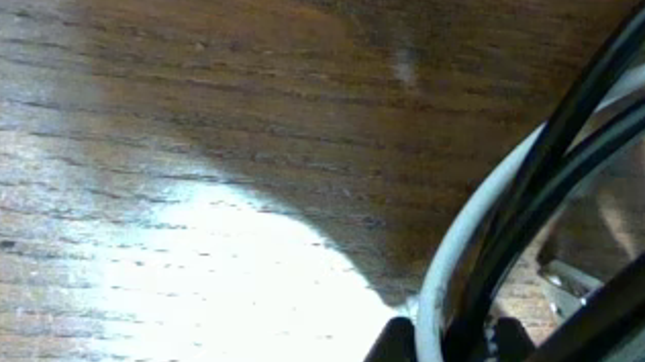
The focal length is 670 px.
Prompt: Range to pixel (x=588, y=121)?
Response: I'd estimate 9 cm.

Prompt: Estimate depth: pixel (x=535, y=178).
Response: Around 9 cm.

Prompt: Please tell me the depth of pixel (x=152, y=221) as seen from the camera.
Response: Approximately 9 cm.

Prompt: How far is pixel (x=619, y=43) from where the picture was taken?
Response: Around 8 cm.

